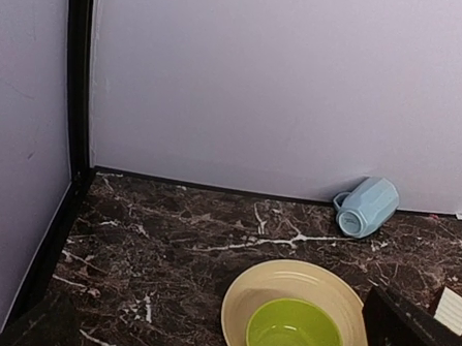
Relative to the yellow plate at pixel (270, 280), is the gripper on the right? (Y/N)
Answer: N
To line up sideways with the green bowl at pixel (293, 337), should the gripper move to the left or to the right?
Answer: right
moving the gripper 0.6 meters forward: do the fingertips end up past the yellow plate at pixel (270, 280)? (Y/N)
Answer: Y
